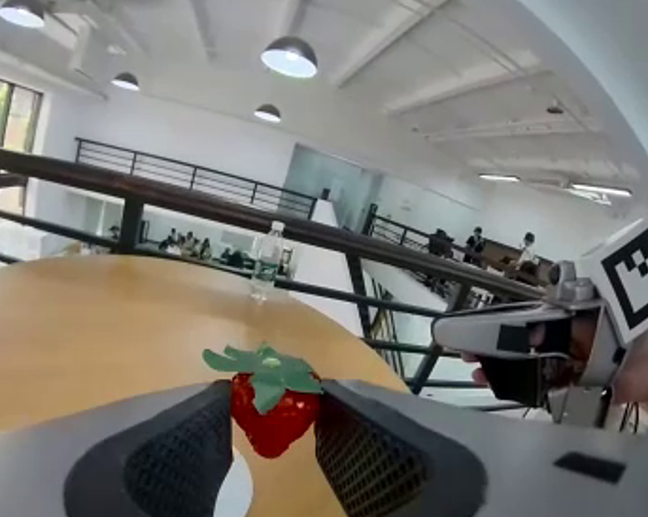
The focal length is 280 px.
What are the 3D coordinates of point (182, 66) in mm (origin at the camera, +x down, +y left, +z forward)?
(-4136, 2898, 4830)

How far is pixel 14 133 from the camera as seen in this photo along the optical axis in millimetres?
3018

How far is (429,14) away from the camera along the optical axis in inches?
110.09

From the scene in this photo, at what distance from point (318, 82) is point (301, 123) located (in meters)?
1.034

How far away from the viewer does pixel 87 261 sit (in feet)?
2.006

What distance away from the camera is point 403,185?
712.7 cm

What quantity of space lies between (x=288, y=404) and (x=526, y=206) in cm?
835.4

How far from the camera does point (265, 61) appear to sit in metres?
2.233

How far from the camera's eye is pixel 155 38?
4.089 meters

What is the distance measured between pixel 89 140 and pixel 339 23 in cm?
557.6

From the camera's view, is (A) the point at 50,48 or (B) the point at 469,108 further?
(B) the point at 469,108

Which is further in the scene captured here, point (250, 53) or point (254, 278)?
point (250, 53)

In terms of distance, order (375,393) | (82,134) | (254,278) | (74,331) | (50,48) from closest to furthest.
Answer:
(375,393) → (74,331) → (254,278) → (50,48) → (82,134)

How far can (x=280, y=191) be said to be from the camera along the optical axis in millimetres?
6214

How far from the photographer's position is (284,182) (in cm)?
626.6

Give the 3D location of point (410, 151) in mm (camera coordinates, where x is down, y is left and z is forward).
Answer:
(-2608, -2210, 6816)

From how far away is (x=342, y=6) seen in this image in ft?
10.504

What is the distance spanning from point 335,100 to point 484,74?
10.723 feet

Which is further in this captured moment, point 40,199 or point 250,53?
point 250,53

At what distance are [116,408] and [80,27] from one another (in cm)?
470.2

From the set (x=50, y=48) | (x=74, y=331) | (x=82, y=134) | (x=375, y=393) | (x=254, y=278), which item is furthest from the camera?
(x=82, y=134)

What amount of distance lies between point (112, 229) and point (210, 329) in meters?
5.958

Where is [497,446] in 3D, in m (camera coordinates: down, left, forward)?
(0.046, -0.044, 0.061)
